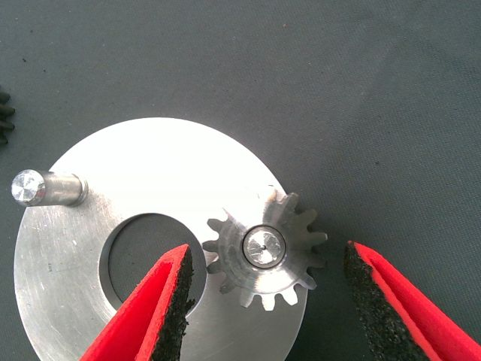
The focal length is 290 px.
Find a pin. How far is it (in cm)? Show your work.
Location: (264, 248)
Endpoints: (248, 231), (279, 261)
Apparent span = √((279 − 248)² + (261 − 231)²) = 43 px
Physical span ≈ 1.4 cm
Distance from the camera = focal length × physical span ÷ apparent span = 290 × 1.4 ÷ 43 = 9.4 cm
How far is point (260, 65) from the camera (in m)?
0.13
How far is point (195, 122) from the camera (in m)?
0.13
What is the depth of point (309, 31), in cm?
13.2
